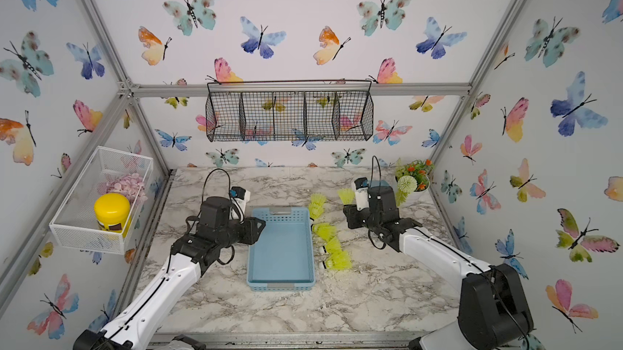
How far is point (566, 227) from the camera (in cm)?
64.8
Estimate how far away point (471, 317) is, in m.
0.472
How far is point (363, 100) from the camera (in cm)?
96.2
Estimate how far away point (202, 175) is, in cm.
122.6
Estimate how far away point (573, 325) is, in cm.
63.1
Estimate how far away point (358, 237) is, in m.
1.021
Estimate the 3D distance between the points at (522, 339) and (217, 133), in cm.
113.9
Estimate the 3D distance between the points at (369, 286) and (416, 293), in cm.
14.9
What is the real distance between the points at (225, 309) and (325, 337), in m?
0.314
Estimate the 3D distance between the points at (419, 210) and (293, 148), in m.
0.574
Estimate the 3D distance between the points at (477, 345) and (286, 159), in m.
0.930
